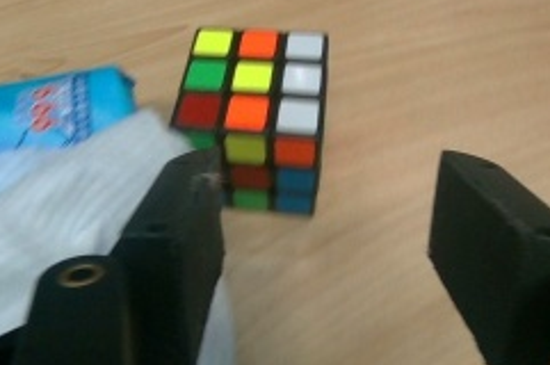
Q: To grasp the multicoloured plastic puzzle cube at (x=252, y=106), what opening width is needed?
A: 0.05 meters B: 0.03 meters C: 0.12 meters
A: A: 0.05 meters
